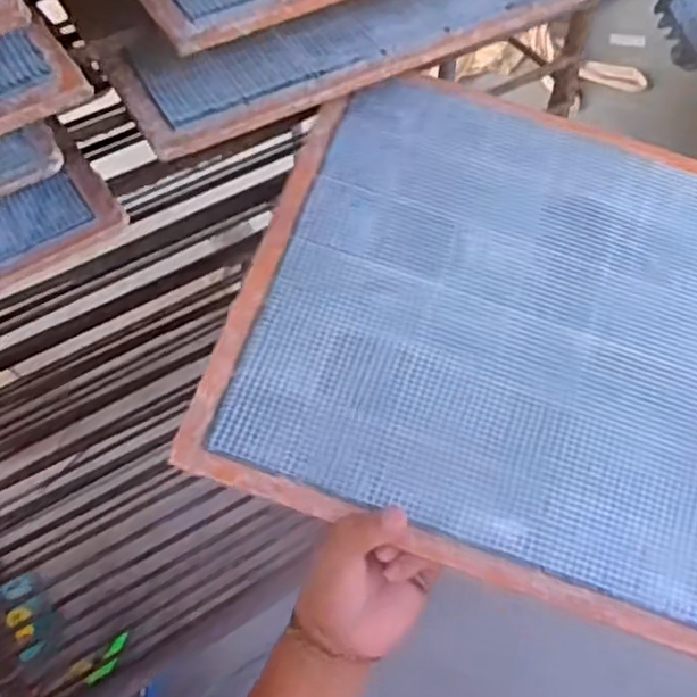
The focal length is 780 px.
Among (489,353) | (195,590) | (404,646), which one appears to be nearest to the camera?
(489,353)

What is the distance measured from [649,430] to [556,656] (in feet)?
3.323

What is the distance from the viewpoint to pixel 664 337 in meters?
0.514

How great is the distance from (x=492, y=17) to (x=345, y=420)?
0.313 meters

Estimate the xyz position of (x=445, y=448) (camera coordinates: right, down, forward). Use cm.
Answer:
(5.8, 6.0, 47.7)

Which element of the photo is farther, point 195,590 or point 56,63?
point 195,590

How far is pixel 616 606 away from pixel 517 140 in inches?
12.62

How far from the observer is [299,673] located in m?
0.451

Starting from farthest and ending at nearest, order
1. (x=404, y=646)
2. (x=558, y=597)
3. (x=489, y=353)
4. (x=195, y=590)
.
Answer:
(x=404, y=646)
(x=195, y=590)
(x=489, y=353)
(x=558, y=597)

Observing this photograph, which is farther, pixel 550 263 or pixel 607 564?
pixel 550 263

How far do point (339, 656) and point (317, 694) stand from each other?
0.92 inches

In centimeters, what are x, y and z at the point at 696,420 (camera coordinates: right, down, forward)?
(21.7, 4.4, 49.6)

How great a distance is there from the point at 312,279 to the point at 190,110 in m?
0.137

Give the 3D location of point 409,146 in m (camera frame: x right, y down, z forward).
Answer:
(0.044, -0.145, 0.557)

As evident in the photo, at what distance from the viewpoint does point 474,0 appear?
0.568 m

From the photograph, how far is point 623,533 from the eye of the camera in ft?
1.519

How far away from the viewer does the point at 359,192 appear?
53.9cm

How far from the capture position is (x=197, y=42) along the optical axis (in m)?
0.465

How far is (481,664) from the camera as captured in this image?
1408 mm

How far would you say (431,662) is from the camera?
4.674 feet

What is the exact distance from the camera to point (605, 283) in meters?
0.525

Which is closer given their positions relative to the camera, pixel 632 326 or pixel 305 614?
pixel 305 614

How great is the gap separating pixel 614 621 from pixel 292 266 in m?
0.287
